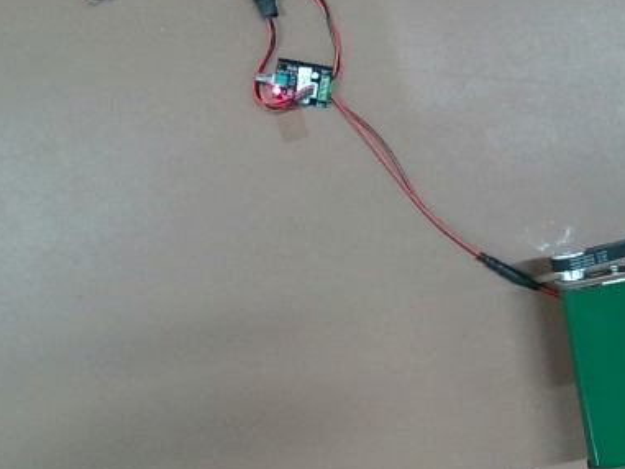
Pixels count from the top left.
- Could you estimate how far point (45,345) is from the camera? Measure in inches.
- ~24.1 in
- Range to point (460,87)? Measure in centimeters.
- ~54.3 cm
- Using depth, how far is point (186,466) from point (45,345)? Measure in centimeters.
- ~17.4 cm
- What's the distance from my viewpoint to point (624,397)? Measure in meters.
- ~0.478 m
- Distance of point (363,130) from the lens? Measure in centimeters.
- ~55.6 cm
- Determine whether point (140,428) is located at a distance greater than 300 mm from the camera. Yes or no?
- Yes
